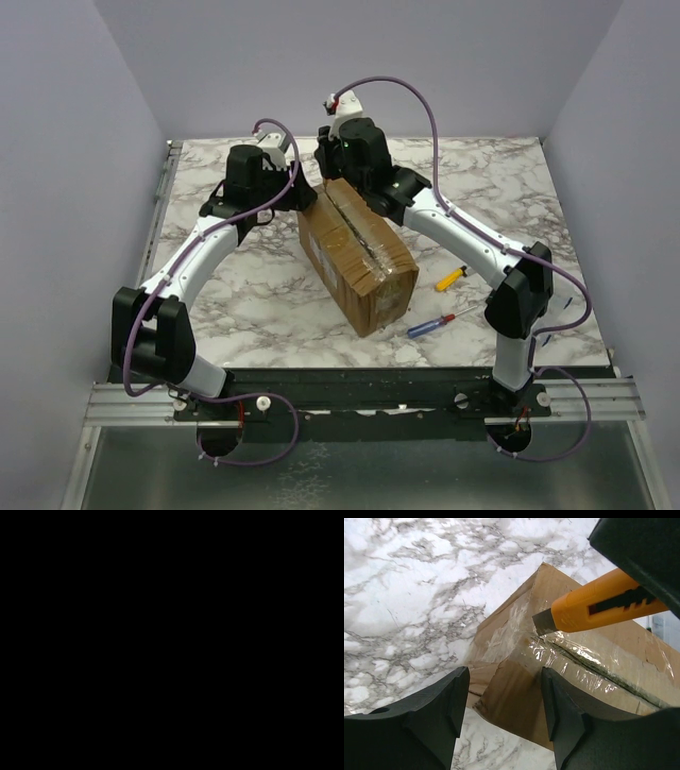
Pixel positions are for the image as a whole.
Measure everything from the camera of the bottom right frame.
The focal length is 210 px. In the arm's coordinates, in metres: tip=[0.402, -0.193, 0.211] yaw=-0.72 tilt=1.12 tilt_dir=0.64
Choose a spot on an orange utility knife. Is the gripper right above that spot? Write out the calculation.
Orange utility knife: at (596, 604)
Where the gripper would land: (504, 672)
Error right in the picture ≈ 0.018 m
Error up in the picture ≈ 0.026 m
Picture right, in the arm's axes = (cos(yaw), sin(yaw)) = (cos(-0.72), sin(-0.72)) = (0.752, -0.659)
Picture up, in the arm's axes = (-sin(yaw), cos(yaw)) = (0.659, 0.752)
Move = error right × picture right + error up × picture up = 0.018 × (0.752, -0.659) + 0.026 × (0.659, 0.752) = (0.031, 0.008) m
Goal = tip + move = (0.402, -0.193) + (0.031, 0.008) = (0.433, -0.185) m
Distance to move = √(0.031² + 0.008²) = 0.032 m
Lined up (within 0.02 m)? 0.032 ≥ 0.02, so no
